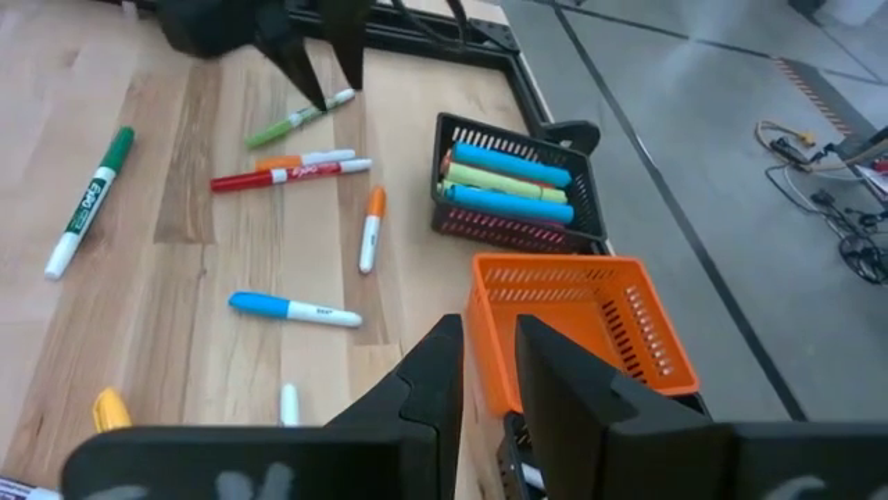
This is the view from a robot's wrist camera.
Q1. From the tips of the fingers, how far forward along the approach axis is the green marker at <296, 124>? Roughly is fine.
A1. 13in

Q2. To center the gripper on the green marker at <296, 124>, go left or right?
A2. Left

